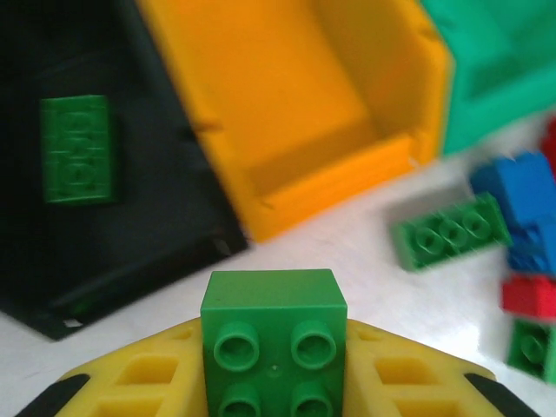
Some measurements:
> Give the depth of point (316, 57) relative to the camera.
9.4 inches
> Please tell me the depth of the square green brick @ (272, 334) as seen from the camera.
3.0 inches
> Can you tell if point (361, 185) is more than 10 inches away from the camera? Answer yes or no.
No
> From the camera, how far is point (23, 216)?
7.5 inches
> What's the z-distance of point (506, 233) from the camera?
8.2 inches
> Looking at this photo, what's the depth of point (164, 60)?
6.1 inches
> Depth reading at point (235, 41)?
9.3 inches
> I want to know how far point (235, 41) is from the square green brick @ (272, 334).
8.6 inches
